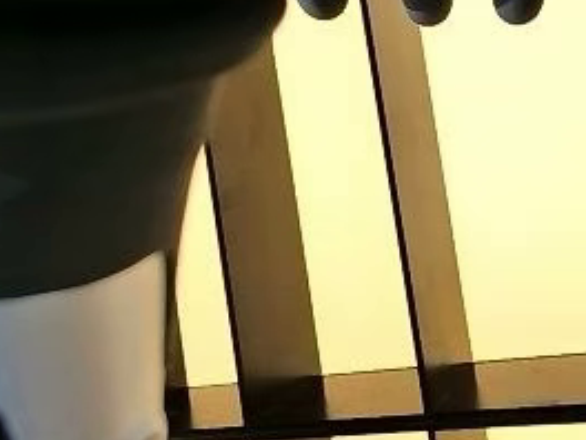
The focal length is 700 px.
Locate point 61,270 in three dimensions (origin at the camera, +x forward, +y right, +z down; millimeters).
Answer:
(69, -21, 4)

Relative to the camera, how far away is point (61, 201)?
0.07 meters

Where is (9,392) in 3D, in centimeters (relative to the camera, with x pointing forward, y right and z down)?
(7.5, -2.7, 1.6)

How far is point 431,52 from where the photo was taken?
87.4 centimetres

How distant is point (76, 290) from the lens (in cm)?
7.1

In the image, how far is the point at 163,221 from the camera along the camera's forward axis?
0.07 m

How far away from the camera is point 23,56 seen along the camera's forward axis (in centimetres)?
5.7

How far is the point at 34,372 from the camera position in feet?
0.24

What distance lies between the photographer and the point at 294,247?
981 millimetres

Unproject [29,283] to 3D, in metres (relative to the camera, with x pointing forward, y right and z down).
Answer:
(0.069, -0.023, 0.006)

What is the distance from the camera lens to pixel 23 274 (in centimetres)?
6.8

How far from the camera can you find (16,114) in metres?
0.06
